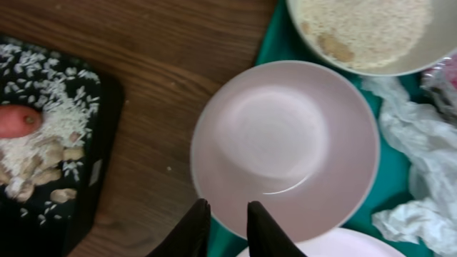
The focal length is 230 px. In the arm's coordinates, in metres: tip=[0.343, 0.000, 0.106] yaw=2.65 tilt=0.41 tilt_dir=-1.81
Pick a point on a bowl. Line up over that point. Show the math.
Bowl: at (284, 153)
Spot straight below the gripper: (240, 163)
Offset right in the image ≈ 0.036 m
Offset up in the image ≈ 0.009 m
Image right, in the arm's axes = (cos(yaw), sin(yaw)) = (cos(2.65), sin(2.65)) = (-0.882, 0.472)
Image up, in the arm's axes = (-sin(yaw), cos(yaw)) = (-0.472, -0.882)
Move = offset right * image right + offset up * image up = 0.036 * (-0.882, 0.472) + 0.009 * (-0.472, -0.882) = (-0.036, 0.009) m
New position = tip + move = (0.343, 0.000) + (-0.036, 0.009) = (0.307, 0.009) m
Distance to move = sqrt((-0.036)^2 + 0.009^2) = 0.037 m
Lined up already (within 0.02 m)? 0.037 >= 0.02, so no
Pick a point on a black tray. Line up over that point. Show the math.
Black tray: at (50, 239)
Spot straight below the gripper: (240, 163)
Offset right in the image ≈ -0.193 m
Offset up in the image ≈ -0.087 m
Image right, in the arm's axes = (cos(yaw), sin(yaw)) = (cos(2.65), sin(2.65)) = (-0.882, 0.472)
Image up, in the arm's axes = (-sin(yaw), cos(yaw)) = (-0.472, -0.882)
Move = offset right * image right + offset up * image up = -0.193 * (-0.882, 0.472) + (-0.087) * (-0.472, -0.882) = (0.211, -0.014) m
New position = tip + move = (0.343, 0.000) + (0.211, -0.014) = (0.554, -0.014) m
Distance to move = sqrt(0.211^2 + (-0.014)^2) = 0.211 m
Lined up already (within 0.02 m)? 0.211 >= 0.02, so no
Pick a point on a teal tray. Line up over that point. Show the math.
Teal tray: at (283, 46)
Spot straight below the gripper: (240, 163)
Offset right in the image ≈ 0.034 m
Offset up in the image ≈ 0.096 m
Image right, in the arm's axes = (cos(yaw), sin(yaw)) = (cos(2.65), sin(2.65)) = (-0.882, 0.472)
Image up, in the arm's axes = (-sin(yaw), cos(yaw)) = (-0.472, -0.882)
Move = offset right * image right + offset up * image up = 0.034 * (-0.882, 0.472) + 0.096 * (-0.472, -0.882) = (-0.075, -0.069) m
New position = tip + move = (0.343, 0.000) + (-0.075, -0.069) = (0.268, -0.069) m
Distance to move = sqrt((-0.075)^2 + (-0.069)^2) = 0.102 m
Lined up already (within 0.02 m)? 0.102 >= 0.02, so no
